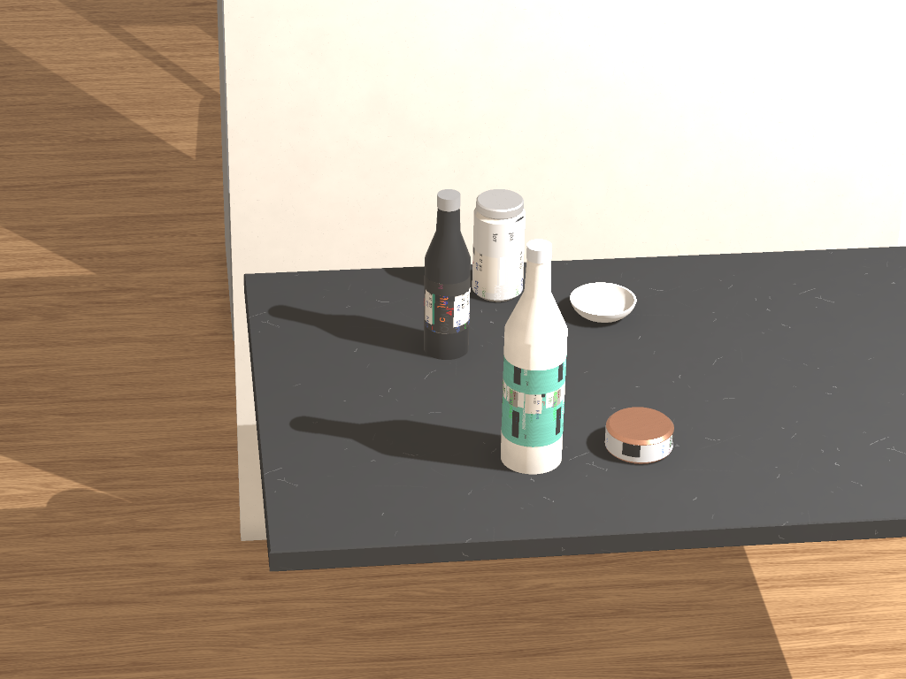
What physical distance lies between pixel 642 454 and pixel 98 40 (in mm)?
2894

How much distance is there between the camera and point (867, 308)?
346.0cm

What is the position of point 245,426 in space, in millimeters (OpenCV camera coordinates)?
(-323, 136, 3912)

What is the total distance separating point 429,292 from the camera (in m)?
3.28

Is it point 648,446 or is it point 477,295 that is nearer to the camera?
point 648,446

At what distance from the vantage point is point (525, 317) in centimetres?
299.9

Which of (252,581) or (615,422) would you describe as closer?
(615,422)

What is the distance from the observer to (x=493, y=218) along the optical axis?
3.39 metres

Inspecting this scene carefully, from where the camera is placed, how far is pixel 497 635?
12.541 ft

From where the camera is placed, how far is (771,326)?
341.4cm

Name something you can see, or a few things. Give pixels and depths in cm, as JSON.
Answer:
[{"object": "jar", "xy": [498, 245], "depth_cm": 340.7}]

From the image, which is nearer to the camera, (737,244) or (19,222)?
(737,244)

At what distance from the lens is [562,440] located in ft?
10.20

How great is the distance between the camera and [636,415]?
3.15 metres

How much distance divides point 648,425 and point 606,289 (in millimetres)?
374

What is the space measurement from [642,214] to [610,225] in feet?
0.17

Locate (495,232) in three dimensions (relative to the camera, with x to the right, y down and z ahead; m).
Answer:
(0.058, -0.144, 3.398)

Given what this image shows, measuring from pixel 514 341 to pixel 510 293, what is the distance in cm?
44.6
